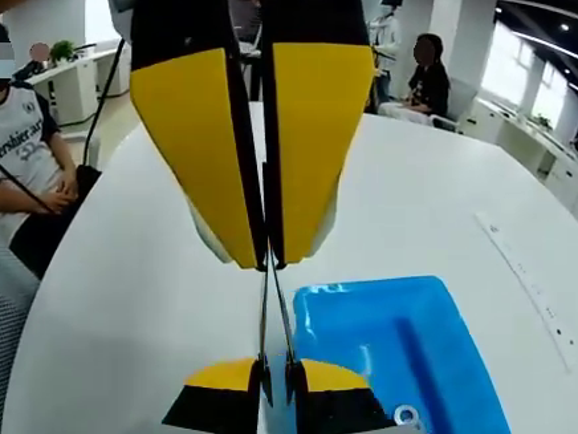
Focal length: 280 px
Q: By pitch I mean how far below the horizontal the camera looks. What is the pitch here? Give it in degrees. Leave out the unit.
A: 38
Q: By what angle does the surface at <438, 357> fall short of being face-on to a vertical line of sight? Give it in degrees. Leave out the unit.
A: 83
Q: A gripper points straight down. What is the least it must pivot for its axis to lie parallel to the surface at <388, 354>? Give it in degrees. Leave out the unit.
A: 90
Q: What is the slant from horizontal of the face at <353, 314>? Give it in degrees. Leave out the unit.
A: 85
